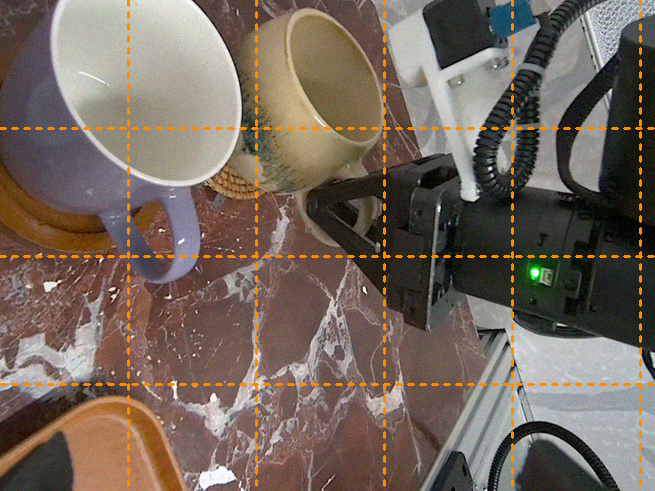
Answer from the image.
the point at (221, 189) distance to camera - 31.7 cm
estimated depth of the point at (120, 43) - 21.7 cm
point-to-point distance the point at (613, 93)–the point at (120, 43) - 21.4 cm
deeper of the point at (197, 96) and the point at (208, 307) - the point at (208, 307)
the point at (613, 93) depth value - 17.3 cm
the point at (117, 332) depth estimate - 25.2 cm
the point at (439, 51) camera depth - 22.0 cm
